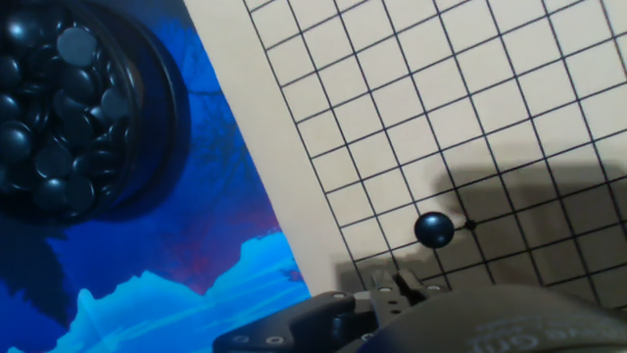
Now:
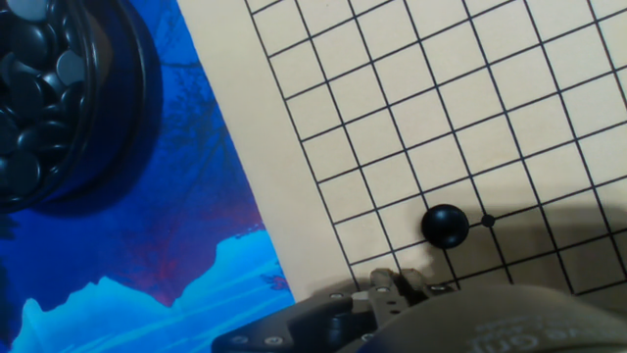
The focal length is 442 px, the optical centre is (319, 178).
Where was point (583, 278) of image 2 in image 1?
[552, 273]
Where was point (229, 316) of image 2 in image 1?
[254, 303]
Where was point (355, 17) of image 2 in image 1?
[355, 52]
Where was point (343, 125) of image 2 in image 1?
[346, 145]
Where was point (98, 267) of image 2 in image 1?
[140, 262]
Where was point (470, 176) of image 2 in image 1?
[455, 188]
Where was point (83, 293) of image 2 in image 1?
[128, 284]
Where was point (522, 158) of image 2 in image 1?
[499, 173]
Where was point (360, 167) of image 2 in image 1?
[361, 180]
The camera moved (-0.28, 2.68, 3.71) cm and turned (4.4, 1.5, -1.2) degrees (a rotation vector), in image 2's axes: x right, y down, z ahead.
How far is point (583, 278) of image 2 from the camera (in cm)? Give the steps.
Same point in image 1: (552, 273)
Lens distortion: small
Corrected for the turn = (552, 273) rotated by (-4.4, -1.5, 1.2) degrees = (539, 312)
Parallax in x = 539 − 583 = -44 px
Pixels from centre = 539 − 319 = 220 px
Depth = (focal length × move right − pixels from centre × move ahead) / parallax = (442 × (-0.28) − 220 × 3.71) / (-44) = (-123.76 − 816.2) / (-44) = -939.96 / (-44) = 21.4 cm
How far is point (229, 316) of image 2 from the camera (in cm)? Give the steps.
Same point in image 1: (254, 303)
Lens distortion: small
Corrected for the turn = (254, 303) rotated by (-4.4, -1.5, 1.2) degrees = (237, 340)
Parallax in y = 340 − 316 = 24 px
Pixels from centre = 340 − 178 = 162 px
Depth = (focal length × move down − pixels from centre × move ahead) / parallax = (442 × 2.68 − 162 × 3.71) / 24 = (1184.56 − 601.02) / 24 = 583.54 / 24 = 24.3 cm
